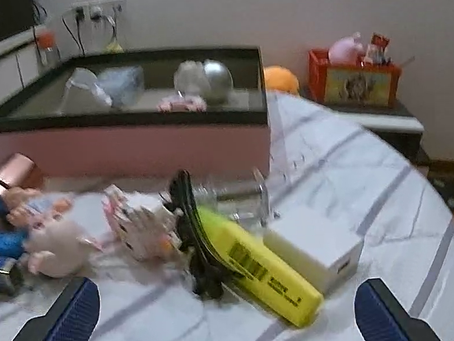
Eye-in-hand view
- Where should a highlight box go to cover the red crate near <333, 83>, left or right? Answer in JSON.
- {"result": "right"}
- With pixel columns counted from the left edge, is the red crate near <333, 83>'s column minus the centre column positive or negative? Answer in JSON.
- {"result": "positive"}
